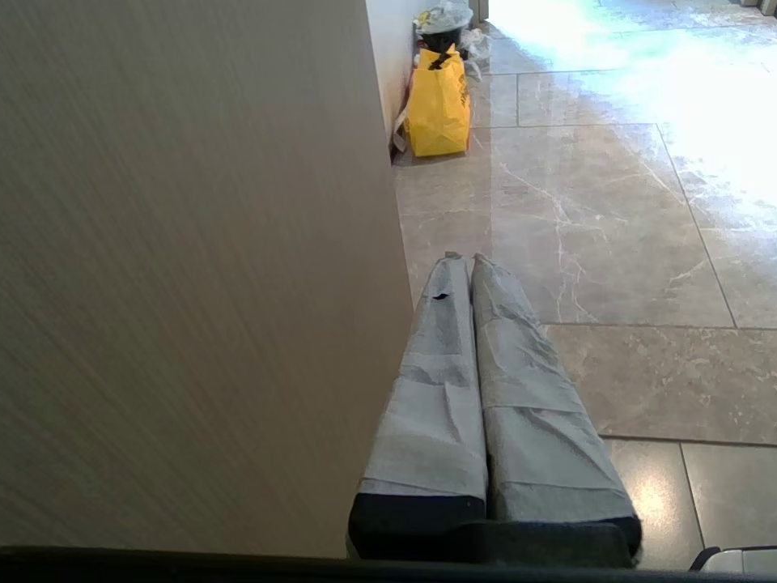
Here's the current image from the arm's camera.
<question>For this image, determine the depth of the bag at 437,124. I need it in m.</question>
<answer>1.452 m</answer>
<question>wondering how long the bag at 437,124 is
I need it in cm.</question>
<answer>27.6 cm</answer>
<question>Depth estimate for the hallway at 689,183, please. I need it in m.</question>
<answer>1.343 m</answer>
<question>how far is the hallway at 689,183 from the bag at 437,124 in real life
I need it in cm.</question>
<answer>67.4 cm</answer>
